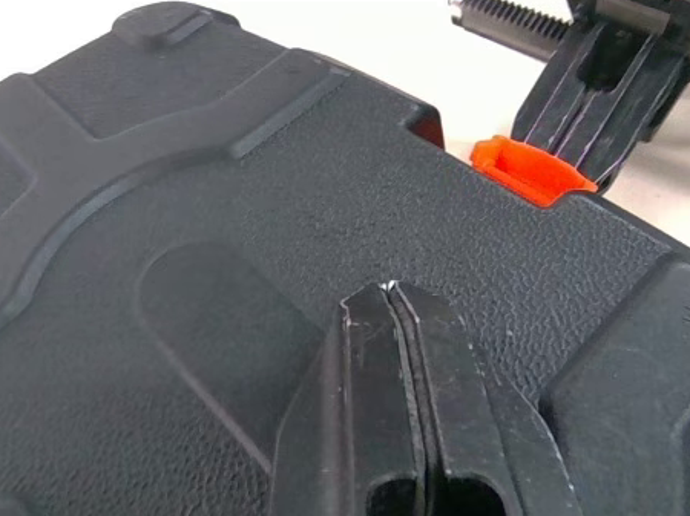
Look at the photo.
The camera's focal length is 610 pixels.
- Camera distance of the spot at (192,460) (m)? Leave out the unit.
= 0.097
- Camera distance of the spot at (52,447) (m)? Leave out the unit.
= 0.104
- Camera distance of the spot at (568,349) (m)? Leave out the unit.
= 0.104
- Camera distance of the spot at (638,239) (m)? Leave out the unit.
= 0.117
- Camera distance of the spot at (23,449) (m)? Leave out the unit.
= 0.105
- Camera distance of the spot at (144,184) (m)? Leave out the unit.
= 0.146
